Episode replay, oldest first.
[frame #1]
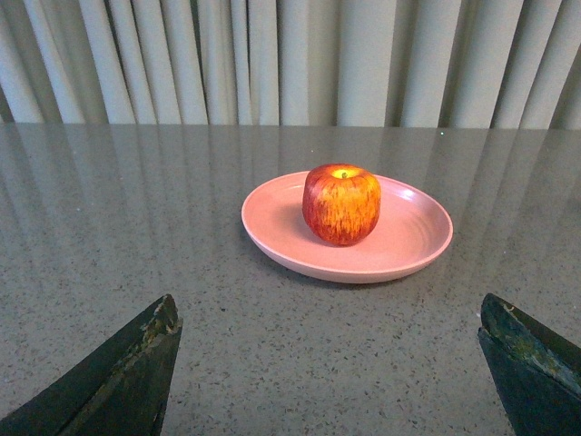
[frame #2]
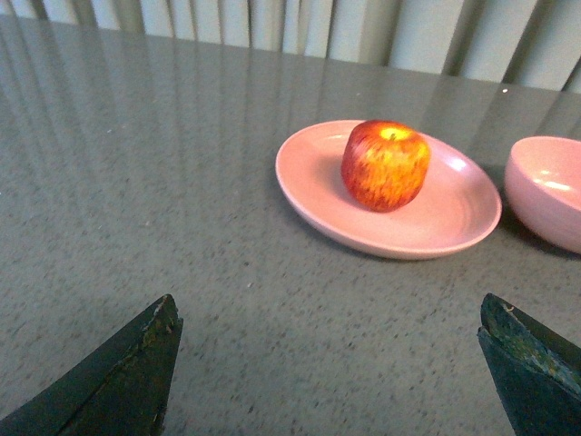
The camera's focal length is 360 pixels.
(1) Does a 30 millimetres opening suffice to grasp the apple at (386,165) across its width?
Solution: No
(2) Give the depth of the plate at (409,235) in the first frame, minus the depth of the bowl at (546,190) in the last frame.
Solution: 83 millimetres
